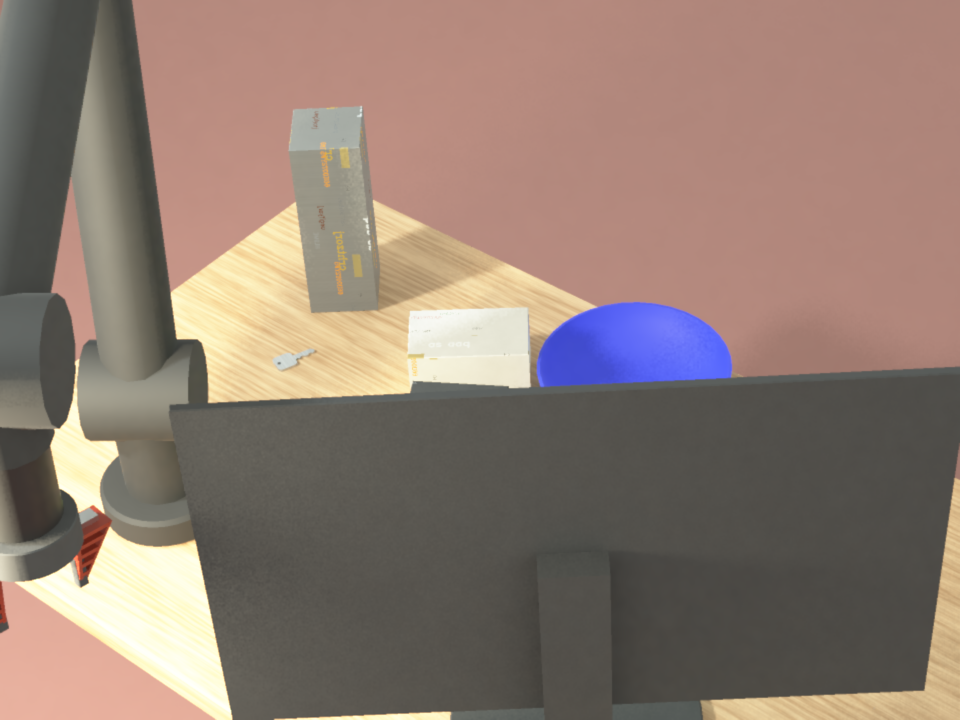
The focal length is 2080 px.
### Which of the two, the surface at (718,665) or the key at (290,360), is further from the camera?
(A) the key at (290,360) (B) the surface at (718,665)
A

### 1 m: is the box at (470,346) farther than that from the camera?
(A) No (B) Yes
B

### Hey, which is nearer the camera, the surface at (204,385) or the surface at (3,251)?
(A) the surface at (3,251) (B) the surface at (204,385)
A

